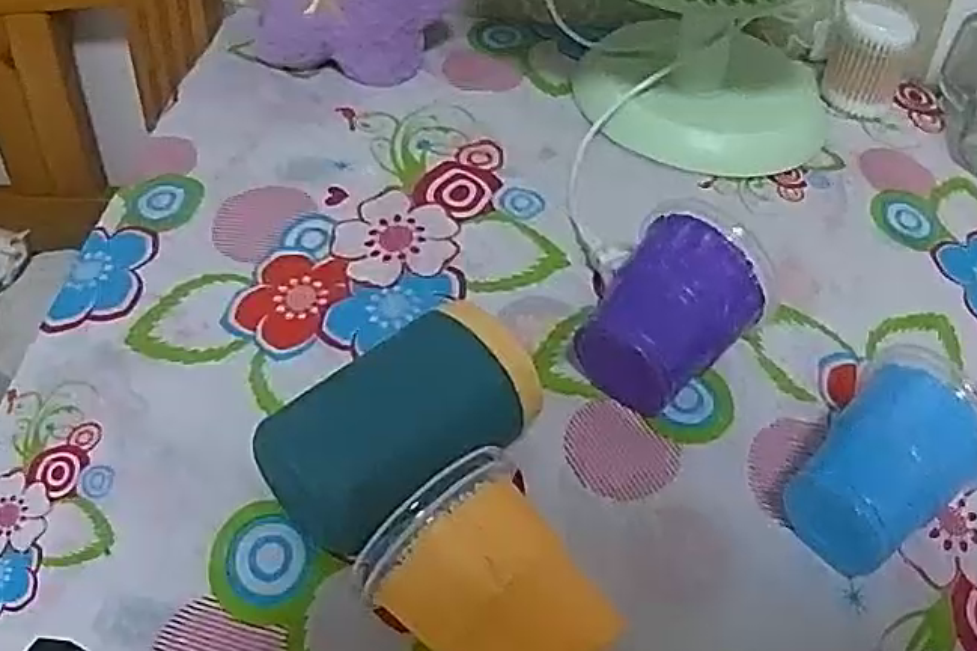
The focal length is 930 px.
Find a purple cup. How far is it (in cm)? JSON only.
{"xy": [685, 293], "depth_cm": 39.6}
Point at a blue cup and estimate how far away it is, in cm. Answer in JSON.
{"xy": [920, 436], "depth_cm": 34.5}
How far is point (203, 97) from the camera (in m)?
0.58
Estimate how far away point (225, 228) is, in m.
0.50
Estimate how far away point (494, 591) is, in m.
0.30
